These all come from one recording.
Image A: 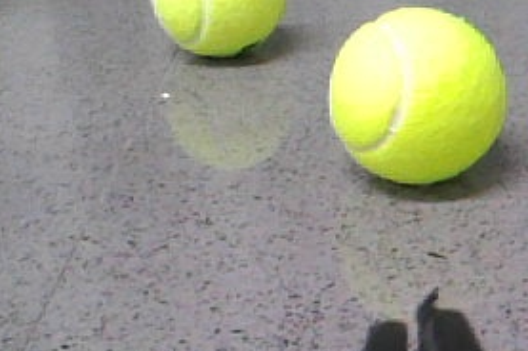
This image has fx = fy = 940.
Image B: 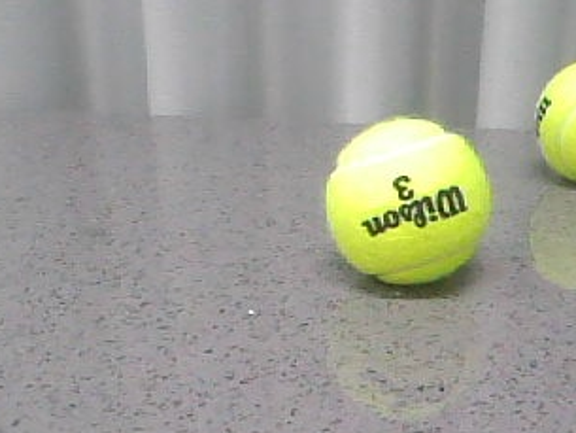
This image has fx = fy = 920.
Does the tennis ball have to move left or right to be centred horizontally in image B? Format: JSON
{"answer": "left"}
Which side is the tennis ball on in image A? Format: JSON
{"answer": "right"}
